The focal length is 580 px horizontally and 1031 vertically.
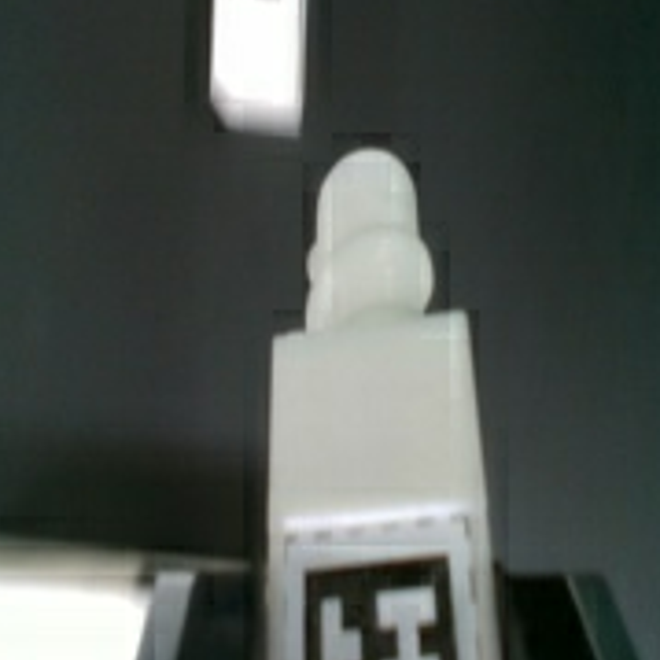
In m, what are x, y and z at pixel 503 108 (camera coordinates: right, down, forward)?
(0.070, -0.051, 0.234)

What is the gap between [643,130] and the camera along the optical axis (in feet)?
0.767

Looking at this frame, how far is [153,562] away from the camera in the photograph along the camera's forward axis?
23.2 cm

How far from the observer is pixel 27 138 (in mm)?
236

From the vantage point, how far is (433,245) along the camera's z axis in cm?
23.5

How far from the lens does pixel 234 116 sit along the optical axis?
23.5cm

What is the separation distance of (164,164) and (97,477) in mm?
75

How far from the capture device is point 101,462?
0.774 ft

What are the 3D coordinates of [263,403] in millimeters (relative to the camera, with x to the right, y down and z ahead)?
(-27, 17, 236)

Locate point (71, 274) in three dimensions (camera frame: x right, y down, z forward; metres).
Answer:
(-0.104, -0.013, 0.236)

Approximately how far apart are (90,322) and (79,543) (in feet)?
0.164

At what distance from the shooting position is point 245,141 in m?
0.235

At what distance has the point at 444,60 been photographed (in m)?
0.235

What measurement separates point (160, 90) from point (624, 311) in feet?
0.637

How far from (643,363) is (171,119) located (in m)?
0.198

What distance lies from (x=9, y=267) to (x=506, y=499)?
0.207 meters

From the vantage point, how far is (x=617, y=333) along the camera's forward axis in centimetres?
23.4

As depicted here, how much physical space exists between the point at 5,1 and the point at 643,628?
11.55 inches
